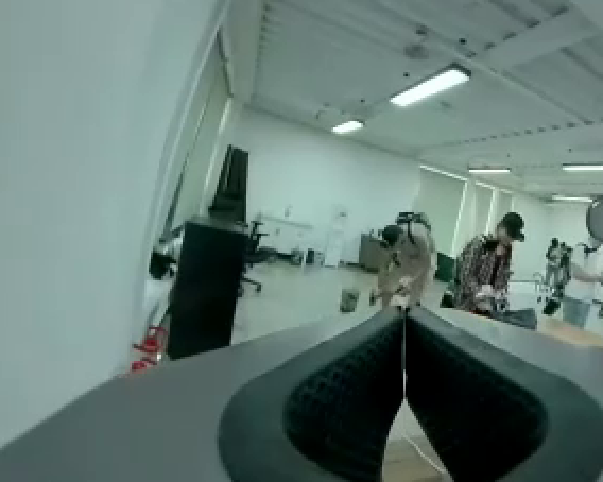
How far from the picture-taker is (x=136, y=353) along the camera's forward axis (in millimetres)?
1610

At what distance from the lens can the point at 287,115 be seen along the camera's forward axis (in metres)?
5.32

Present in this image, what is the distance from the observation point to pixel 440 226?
5466 millimetres

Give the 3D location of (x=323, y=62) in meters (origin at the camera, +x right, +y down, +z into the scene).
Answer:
(0.173, -2.041, 3.362)

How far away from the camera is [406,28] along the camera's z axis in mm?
2096

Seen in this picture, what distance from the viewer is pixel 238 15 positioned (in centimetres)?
230.6

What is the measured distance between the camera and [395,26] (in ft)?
6.99

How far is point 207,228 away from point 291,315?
1979mm

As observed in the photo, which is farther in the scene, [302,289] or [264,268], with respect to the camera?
[264,268]

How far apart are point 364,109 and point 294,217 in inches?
87.48

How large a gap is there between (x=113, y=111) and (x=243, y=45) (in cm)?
267.9

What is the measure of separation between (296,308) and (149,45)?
11.227 feet

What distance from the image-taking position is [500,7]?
4.676 feet

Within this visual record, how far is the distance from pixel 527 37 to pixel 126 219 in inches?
103.75

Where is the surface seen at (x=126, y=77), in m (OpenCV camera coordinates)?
(-0.566, -0.460, 0.900)

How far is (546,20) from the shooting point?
4.363 ft

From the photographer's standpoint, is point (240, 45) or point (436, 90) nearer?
point (436, 90)

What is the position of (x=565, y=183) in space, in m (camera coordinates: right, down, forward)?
(4.685, -0.812, 4.439)

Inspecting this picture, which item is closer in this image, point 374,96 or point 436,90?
point 436,90

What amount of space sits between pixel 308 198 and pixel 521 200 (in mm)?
3881

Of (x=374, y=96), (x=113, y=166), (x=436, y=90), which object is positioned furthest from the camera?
(x=374, y=96)

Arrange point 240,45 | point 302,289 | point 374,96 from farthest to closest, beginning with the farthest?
point 302,289 → point 374,96 → point 240,45

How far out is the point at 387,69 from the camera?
298.6 cm
